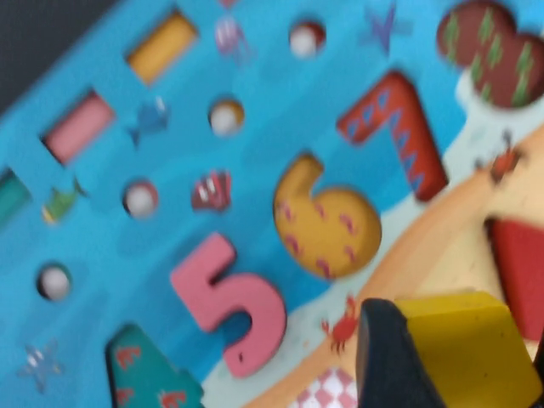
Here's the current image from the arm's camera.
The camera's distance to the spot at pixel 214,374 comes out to 0.16 metres.
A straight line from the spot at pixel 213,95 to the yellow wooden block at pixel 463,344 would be 0.11 metres long.
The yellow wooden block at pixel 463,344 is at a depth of 0.11 metres.
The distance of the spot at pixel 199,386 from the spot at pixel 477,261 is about 0.09 metres.
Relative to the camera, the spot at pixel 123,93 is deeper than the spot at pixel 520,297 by 0.03 metres.
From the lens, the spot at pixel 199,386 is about 0.16 metres away.
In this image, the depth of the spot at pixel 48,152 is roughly 0.18 metres.
